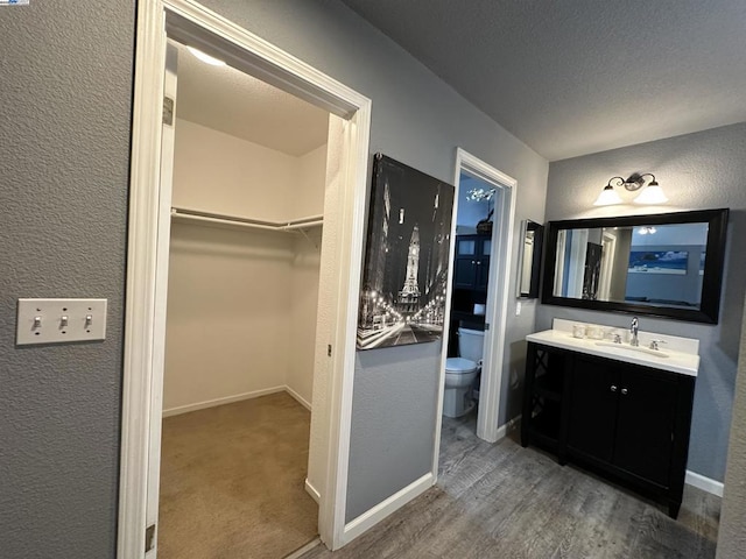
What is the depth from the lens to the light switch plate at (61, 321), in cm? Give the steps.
Opposite edges: (16, 321), (107, 321)
Physical size across the view ~ 23.7 cm
Size in pixels = 107 - 16 = 91 px
Focal length ~ 300 px
Depth = focal length * physical size / size in pixels = 300 * 23.7 / 91 = 78.1 cm
